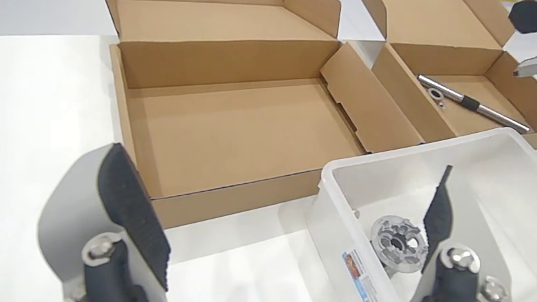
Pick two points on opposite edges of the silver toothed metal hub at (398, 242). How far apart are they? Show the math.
True size ≈ 6.0 cm
Edges: (386, 216), (413, 271)
Apparent size = √((413 - 386)² + (271 - 216)²) = 61 px
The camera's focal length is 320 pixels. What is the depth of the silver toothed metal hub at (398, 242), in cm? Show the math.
Distance from the camera = focal length · true size / apparent size = 320 · 6.0 / 61 = 31.5 cm
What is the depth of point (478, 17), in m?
0.658
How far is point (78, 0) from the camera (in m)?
1.494
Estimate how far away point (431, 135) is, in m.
0.448
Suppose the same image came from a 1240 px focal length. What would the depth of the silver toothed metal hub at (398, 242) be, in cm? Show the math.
Distance from the camera = focal length · true size / apparent size = 1240 · 6.0 / 61 = 122.0 cm
